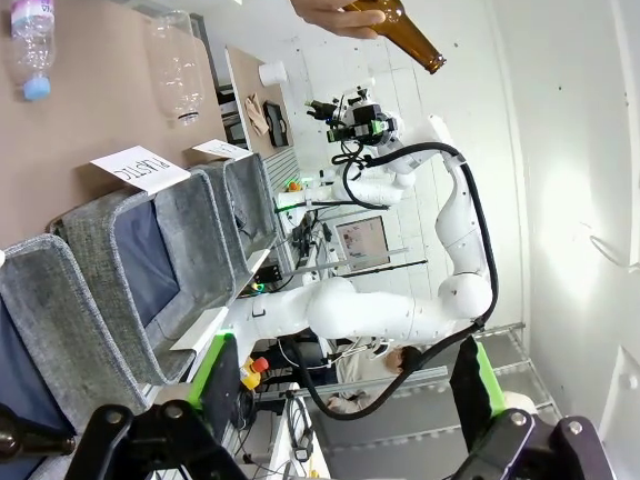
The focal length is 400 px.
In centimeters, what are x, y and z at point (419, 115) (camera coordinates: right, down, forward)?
(86.0, -108.4, 331.2)

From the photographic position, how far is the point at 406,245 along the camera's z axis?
11.974ft

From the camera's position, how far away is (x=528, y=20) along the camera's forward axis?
2.34 metres

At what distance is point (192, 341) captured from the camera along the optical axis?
1.710 ft

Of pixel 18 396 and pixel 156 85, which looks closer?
pixel 18 396

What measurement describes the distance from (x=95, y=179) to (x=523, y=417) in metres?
0.55

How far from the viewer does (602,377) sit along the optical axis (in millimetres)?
2196

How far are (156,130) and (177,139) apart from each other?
0.08 meters

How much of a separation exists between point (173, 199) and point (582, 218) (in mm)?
2616

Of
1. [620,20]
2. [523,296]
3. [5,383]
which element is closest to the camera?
[5,383]

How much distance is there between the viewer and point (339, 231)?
300.1 cm

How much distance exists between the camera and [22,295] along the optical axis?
1.022 feet

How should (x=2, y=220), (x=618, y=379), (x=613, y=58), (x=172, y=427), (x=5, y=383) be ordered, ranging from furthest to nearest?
(x=618, y=379) → (x=613, y=58) → (x=2, y=220) → (x=5, y=383) → (x=172, y=427)

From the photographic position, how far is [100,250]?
14.73 inches

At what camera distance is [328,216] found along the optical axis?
2931 mm

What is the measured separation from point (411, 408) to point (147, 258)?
3.43m

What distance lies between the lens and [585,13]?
1.64 meters

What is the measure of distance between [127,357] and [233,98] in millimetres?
1784

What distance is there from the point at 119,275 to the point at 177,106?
1.652 feet

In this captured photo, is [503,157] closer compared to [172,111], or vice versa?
[172,111]

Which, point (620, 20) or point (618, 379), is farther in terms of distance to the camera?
point (618, 379)

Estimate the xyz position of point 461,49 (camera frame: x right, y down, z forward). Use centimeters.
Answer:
(121.9, -164.6, 306.6)

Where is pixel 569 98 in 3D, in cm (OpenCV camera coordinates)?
(160.3, -92.0, 213.9)
